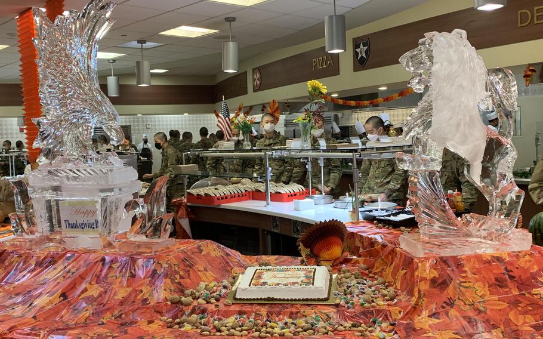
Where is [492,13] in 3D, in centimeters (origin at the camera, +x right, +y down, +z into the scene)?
(246, -174, 565)

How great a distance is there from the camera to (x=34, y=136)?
5043 millimetres

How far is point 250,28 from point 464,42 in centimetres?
597

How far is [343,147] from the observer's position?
13.9 ft

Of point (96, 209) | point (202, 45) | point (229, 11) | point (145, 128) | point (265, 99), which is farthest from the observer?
point (145, 128)

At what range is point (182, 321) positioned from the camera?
1.91m

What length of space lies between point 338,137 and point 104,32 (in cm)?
701

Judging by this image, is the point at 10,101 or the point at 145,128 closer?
the point at 10,101

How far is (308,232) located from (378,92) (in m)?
6.55

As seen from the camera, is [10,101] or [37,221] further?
[10,101]

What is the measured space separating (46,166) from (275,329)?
1548mm

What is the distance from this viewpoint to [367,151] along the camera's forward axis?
3504mm

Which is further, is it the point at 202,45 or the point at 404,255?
the point at 202,45

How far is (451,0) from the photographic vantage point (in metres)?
6.16

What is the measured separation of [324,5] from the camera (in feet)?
20.8

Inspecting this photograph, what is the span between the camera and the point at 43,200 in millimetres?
2533

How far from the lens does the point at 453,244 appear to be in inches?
77.2

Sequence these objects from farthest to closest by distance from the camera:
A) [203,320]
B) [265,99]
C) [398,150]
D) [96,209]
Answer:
[265,99], [398,150], [96,209], [203,320]

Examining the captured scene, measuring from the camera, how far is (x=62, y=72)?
260 centimetres

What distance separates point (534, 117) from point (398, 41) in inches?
80.2

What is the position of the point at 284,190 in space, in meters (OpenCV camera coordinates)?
(0.12, 0.19, 4.78)

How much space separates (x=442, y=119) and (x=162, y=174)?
5633 millimetres

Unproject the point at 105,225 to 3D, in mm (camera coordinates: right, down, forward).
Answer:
(-806, 274, 2467)
